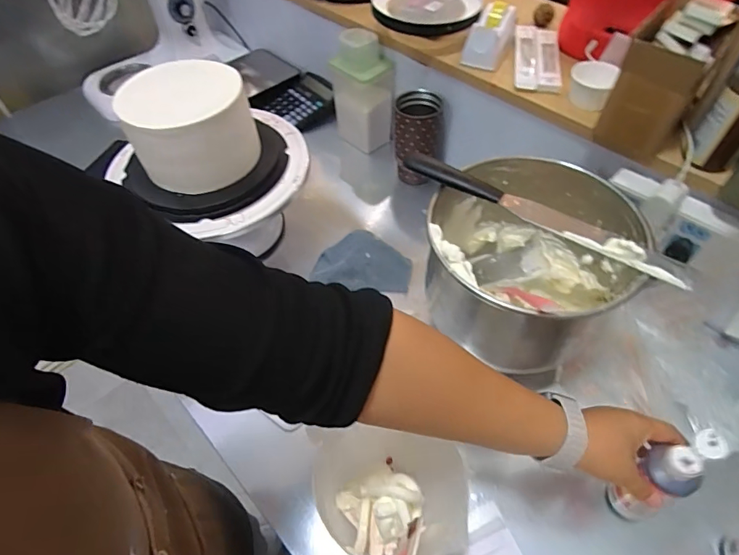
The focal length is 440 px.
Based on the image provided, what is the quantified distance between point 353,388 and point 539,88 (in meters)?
0.546

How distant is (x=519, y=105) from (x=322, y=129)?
1.441ft

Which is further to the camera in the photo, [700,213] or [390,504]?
[700,213]

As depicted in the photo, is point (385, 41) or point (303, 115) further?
point (303, 115)

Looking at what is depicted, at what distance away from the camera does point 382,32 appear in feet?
2.505

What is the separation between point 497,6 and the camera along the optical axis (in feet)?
2.241

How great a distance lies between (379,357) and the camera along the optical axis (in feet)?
0.997

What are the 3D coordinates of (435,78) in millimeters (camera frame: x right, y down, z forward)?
(107, -326, 728)

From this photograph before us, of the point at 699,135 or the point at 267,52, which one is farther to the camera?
the point at 267,52

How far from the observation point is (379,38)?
0.774 metres

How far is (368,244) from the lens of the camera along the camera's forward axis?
72.1 cm

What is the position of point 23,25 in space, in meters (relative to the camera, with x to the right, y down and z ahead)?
(-0.944, -0.688, 1.210)

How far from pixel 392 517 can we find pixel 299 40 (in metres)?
1.027

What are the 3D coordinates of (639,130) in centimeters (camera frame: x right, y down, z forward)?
(32.7, -17.7, 53.7)

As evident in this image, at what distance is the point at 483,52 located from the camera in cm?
65.2

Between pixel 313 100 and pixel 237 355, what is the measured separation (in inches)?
33.04

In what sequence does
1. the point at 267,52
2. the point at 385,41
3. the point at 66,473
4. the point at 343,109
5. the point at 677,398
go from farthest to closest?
1. the point at 267,52
2. the point at 343,109
3. the point at 385,41
4. the point at 677,398
5. the point at 66,473

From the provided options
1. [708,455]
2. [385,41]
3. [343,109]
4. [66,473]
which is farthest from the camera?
[343,109]

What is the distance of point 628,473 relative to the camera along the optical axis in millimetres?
383

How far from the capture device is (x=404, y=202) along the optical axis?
2.796 feet

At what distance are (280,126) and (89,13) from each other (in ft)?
1.992

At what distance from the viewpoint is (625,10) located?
62.9 cm

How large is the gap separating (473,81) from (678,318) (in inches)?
17.65
